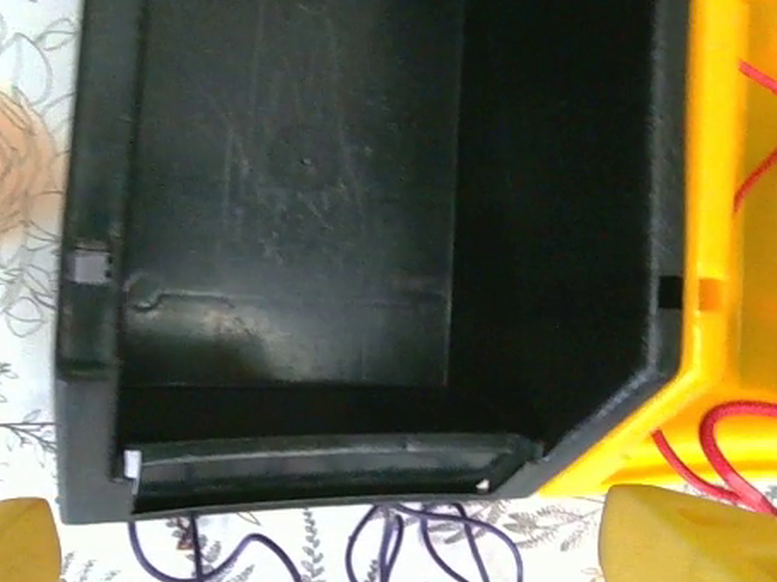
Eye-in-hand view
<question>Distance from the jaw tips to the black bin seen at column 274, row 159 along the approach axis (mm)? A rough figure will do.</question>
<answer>The approach-axis offset between the TCP and the black bin seen at column 274, row 159 is 113 mm.</answer>
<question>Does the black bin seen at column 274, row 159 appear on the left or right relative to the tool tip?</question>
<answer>With the gripper as reference, the black bin seen at column 274, row 159 sits to the left.</answer>
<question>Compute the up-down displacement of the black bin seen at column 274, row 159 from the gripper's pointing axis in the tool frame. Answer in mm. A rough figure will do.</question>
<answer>According to the wrist camera, the black bin seen at column 274, row 159 sits relative to the claw's center line at 21 mm up.</answer>
